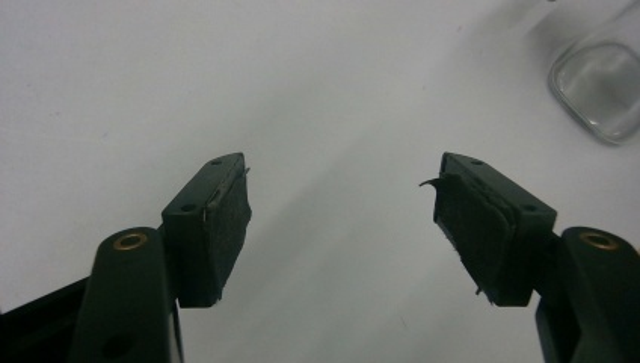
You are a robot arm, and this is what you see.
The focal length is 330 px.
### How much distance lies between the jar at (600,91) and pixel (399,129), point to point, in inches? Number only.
5.8

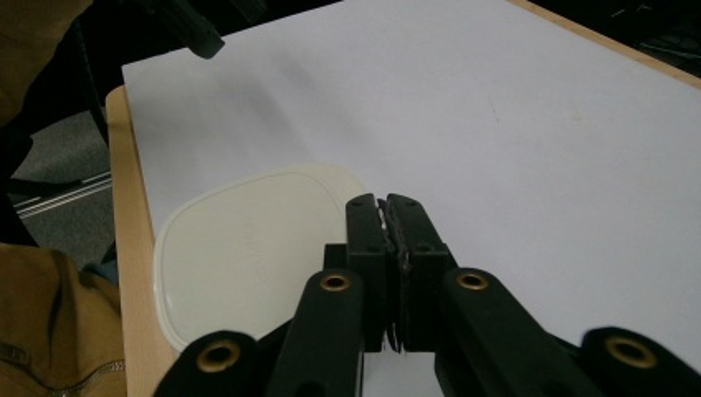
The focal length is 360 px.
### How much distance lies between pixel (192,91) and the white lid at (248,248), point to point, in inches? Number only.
9.2

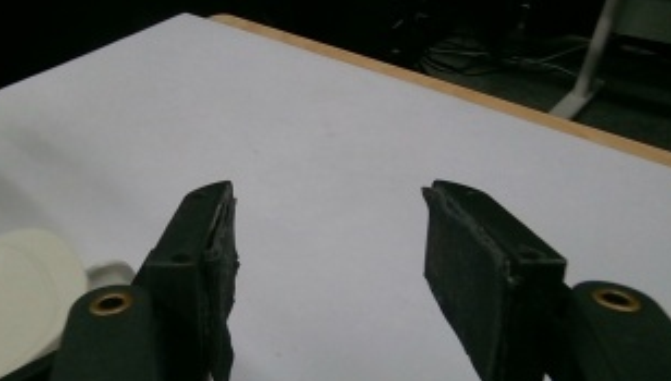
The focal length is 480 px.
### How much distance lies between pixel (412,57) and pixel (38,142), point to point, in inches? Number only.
64.5

